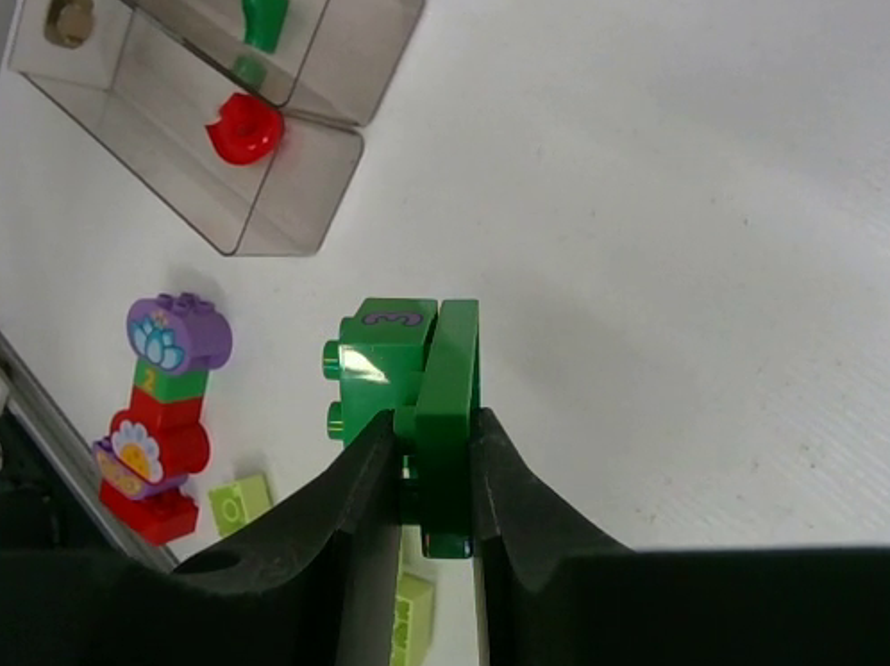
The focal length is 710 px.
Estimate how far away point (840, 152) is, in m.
0.259
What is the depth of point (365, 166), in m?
0.373
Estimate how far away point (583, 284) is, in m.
0.316
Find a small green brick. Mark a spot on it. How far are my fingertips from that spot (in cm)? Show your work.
Where the fingertips would meet: pixel (438, 425), depth ~ 14.9 cm
Small green brick: pixel (167, 390), depth ~ 43.0 cm
Ahead = object depth - fingertip depth = 43.0 - 14.9 = 28.1 cm
Right of the fingertips ~ -17.5 cm
Down from the fingertips ~ 1.5 cm
Straight-line distance = sqrt(ahead**2 + right**2 + down**2) = sqrt(28.1**2 + (-17.5)**2 + 1.5**2) = 33.1 cm
